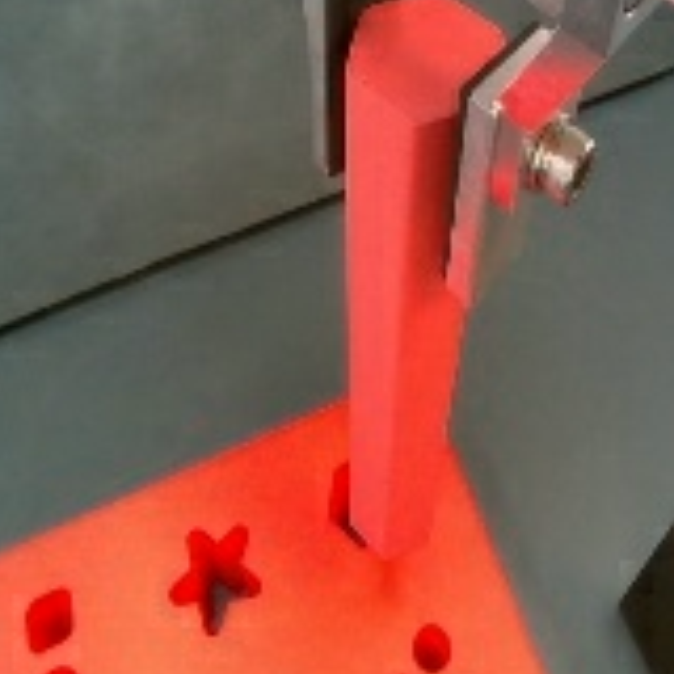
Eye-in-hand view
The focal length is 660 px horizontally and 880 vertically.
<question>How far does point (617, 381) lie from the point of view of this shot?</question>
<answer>Looks like 37.9 cm.</answer>
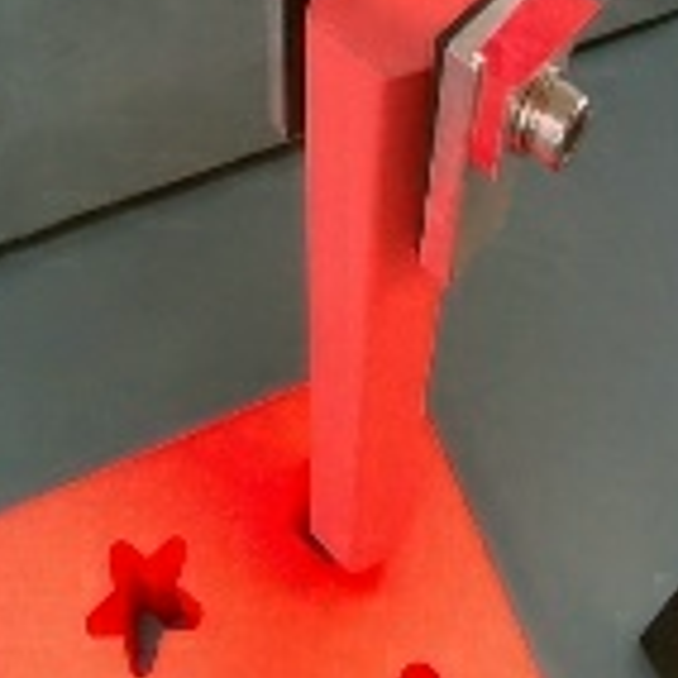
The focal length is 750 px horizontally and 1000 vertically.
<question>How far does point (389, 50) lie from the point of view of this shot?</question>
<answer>Looks like 12.4 cm.</answer>
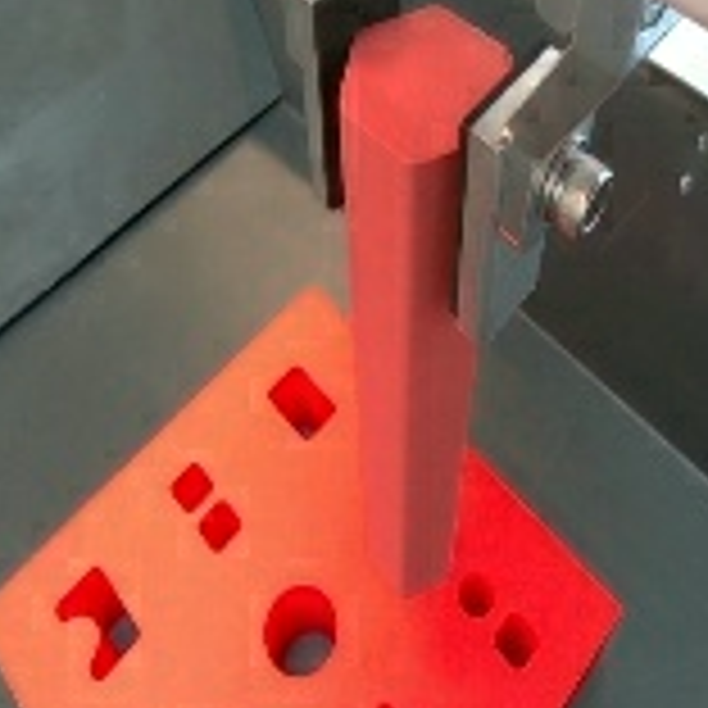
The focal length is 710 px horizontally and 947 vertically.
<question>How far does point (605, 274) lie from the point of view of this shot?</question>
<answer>Looks like 41.5 cm.</answer>
